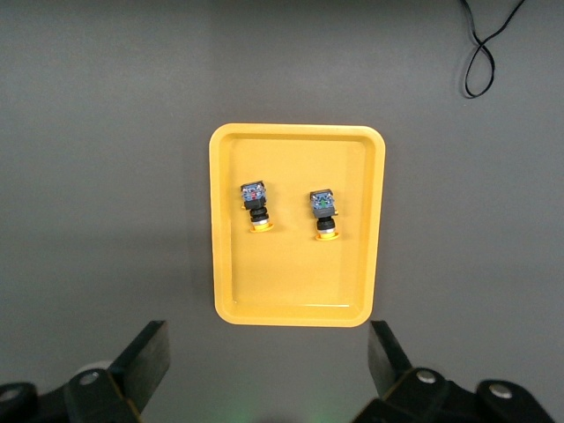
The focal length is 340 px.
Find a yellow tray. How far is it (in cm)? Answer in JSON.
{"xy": [296, 282], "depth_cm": 59.5}
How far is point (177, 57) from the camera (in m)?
0.513
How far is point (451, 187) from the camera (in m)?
0.548
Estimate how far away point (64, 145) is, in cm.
54.9
